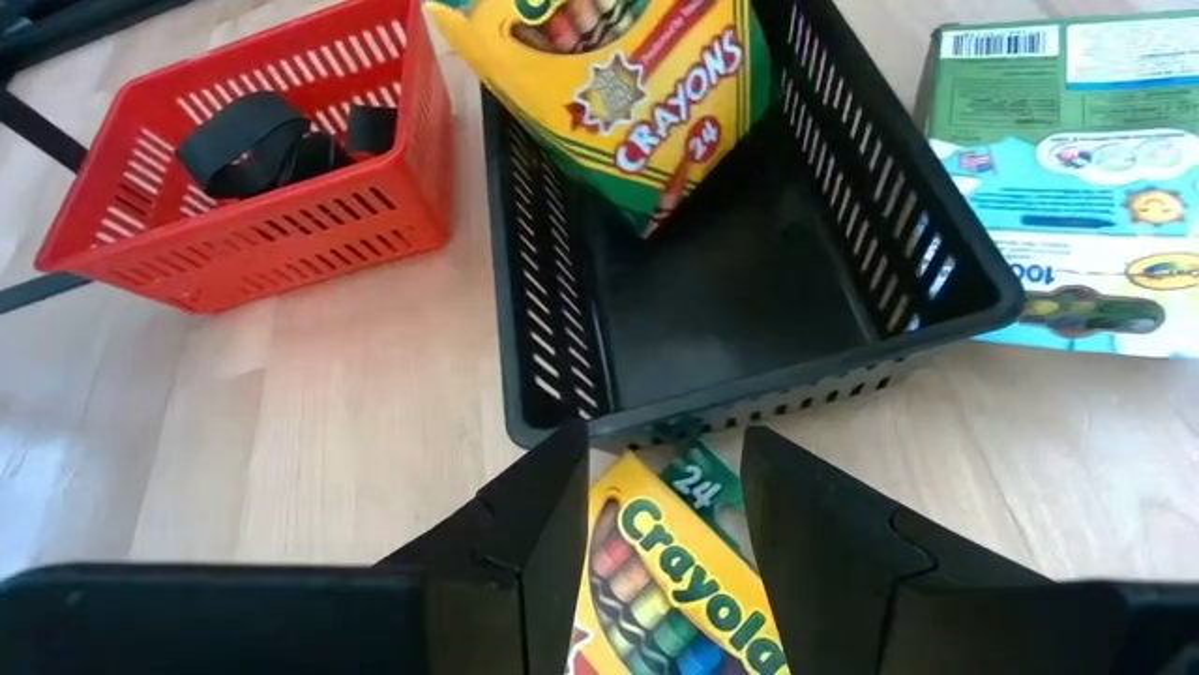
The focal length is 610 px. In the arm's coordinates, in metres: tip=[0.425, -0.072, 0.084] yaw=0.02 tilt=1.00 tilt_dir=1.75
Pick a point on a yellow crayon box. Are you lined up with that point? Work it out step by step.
Yellow crayon box: pixel (671, 612)
Going straight down, the gripper lands at: (697, 538)
Error right in the picture ≈ -0.008 m
Error up in the picture ≈ -0.016 m
Picture right, in the arm's axes = (cos(yaw), sin(yaw)) = (cos(0.02), sin(0.02)) = (1.000, 0.020)
Picture up, in the arm's axes = (-sin(yaw), cos(yaw)) = (-0.020, 1.000)
Move = error right * picture right + error up * picture up = -0.008 * (1.000, 0.020) + (-0.016) * (-0.020, 1.000) = (-0.008, -0.016) m
Target = tip + move = (0.425, -0.072) + (-0.008, -0.016) = (0.417, -0.088) m
Distance to move = sqrt((-0.008)^2 + (-0.016)^2) = 0.018 m
Lined up (within 0.02 m)? 0.018 < 0.02, so yes
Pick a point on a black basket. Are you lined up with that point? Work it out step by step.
Black basket: pixel (821, 269)
Going straight down, the gripper lands at: (697, 538)
Error right in the picture ≈ 0.048 m
Error up in the picture ≈ 0.090 m
Picture right, in the arm's axes = (cos(yaw), sin(yaw)) = (cos(0.02), sin(0.02)) = (1.000, 0.020)
Picture up, in the arm's axes = (-sin(yaw), cos(yaw)) = (-0.020, 1.000)
Move = error right * picture right + error up * picture up = 0.048 * (1.000, 0.020) + 0.090 * (-0.020, 1.000) = (0.046, 0.091) m
Target = tip + move = (0.425, -0.072) + (0.046, 0.091) = (0.471, 0.019) m
Distance to move = sqrt(0.046^2 + 0.091^2) = 0.102 m
Lined up (within 0.02 m)? 0.102 >= 0.02, so no
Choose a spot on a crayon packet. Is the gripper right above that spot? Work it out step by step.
Crayon packet: pixel (630, 77)
Going straight down, the gripper lands at: (697, 538)
Error right in the picture ≈ -0.002 m
Error up in the picture ≈ 0.123 m
Picture right, in the arm's axes = (cos(yaw), sin(yaw)) = (cos(0.02), sin(0.02)) = (1.000, 0.020)
Picture up, in the arm's axes = (-sin(yaw), cos(yaw)) = (-0.020, 1.000)
Move = error right * picture right + error up * picture up = -0.002 * (1.000, 0.020) + 0.123 * (-0.020, 1.000) = (-0.004, 0.123) m
Target = tip + move = (0.425, -0.072) + (-0.004, 0.123) = (0.421, 0.051) m
Distance to move = sqrt((-0.004)^2 + 0.123^2) = 0.123 m
Lined up (within 0.02 m)? 0.123 >= 0.02, so no
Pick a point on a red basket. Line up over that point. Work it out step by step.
Red basket: pixel (207, 254)
Going straight down, the gripper lands at: (697, 538)
Error right in the picture ≈ -0.168 m
Error up in the picture ≈ 0.109 m
Picture right, in the arm's axes = (cos(yaw), sin(yaw)) = (cos(0.02), sin(0.02)) = (1.000, 0.020)
Picture up, in the arm's axes = (-sin(yaw), cos(yaw)) = (-0.020, 1.000)
Move = error right * picture right + error up * picture up = -0.168 * (1.000, 0.020) + 0.109 * (-0.020, 1.000) = (-0.170, 0.106) m
Target = tip + move = (0.425, -0.072) + (-0.170, 0.106) = (0.255, 0.034) m
Distance to move = sqrt((-0.170)^2 + 0.106^2) = 0.200 m
Already lined up (within 0.02 m)? 0.200 >= 0.02, so no
